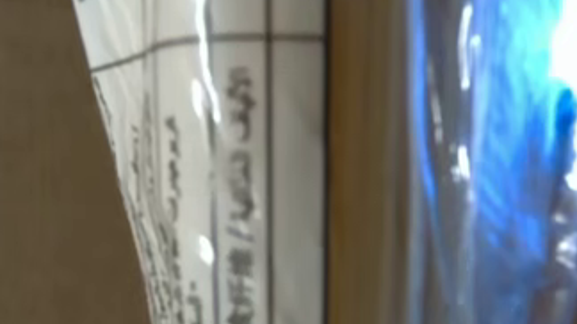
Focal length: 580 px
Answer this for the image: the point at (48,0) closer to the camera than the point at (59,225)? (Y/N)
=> Y.
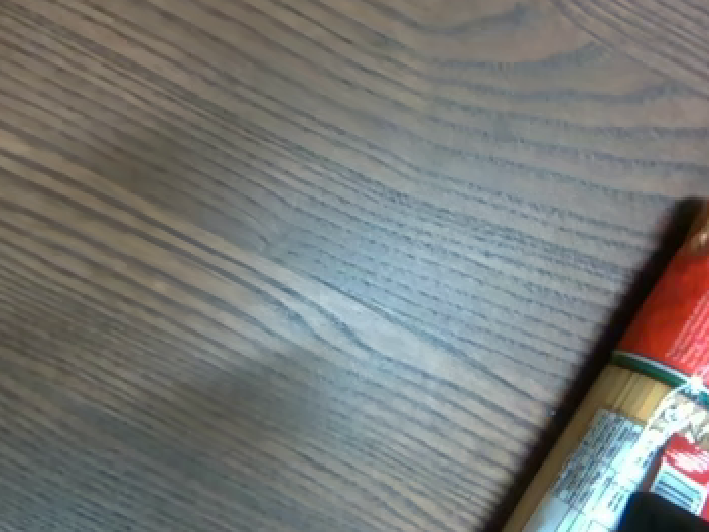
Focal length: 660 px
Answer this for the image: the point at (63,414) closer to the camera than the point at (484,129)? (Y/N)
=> Y.
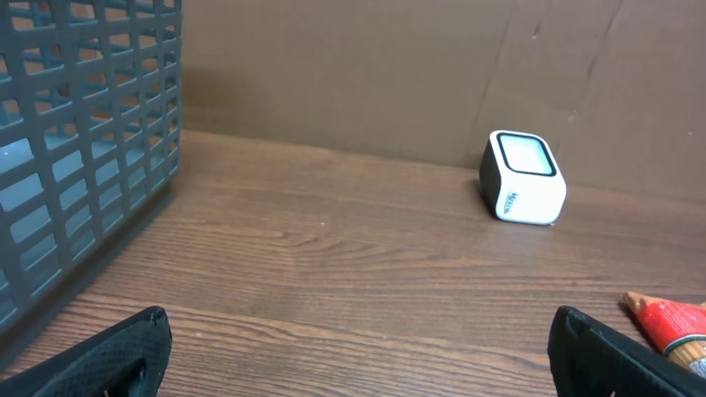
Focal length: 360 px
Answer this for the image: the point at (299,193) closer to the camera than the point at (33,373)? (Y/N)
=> N.
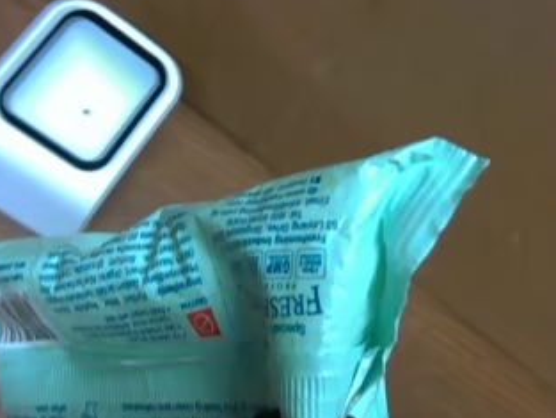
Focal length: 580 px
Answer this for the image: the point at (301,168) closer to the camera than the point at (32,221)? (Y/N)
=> N.
